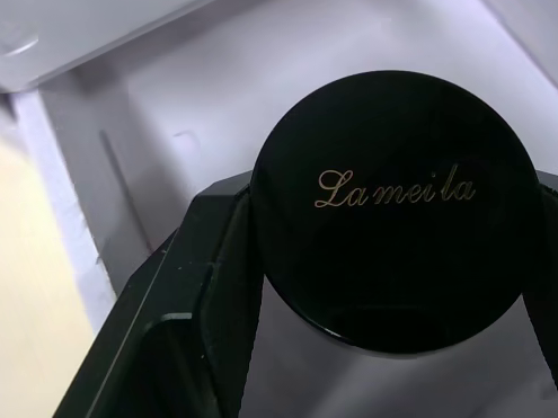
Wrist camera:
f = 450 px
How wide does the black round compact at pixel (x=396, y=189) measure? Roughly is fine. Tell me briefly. I'd put it at 0.05 m.
